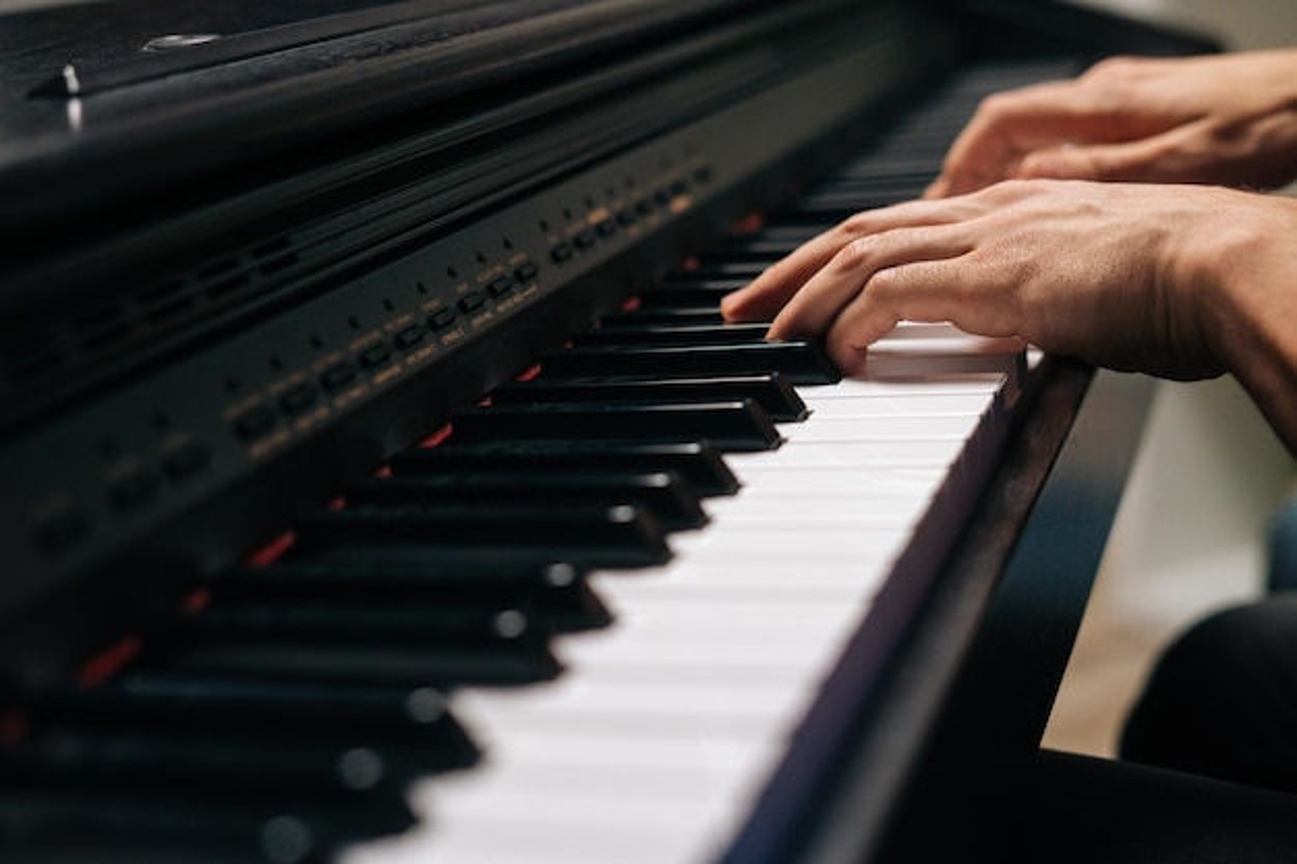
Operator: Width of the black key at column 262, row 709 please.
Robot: Approximately 0.9 centimeters
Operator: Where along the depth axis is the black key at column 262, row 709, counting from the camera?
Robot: Approximately 47.7 centimeters
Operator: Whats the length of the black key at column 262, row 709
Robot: Approximately 8.5 centimeters
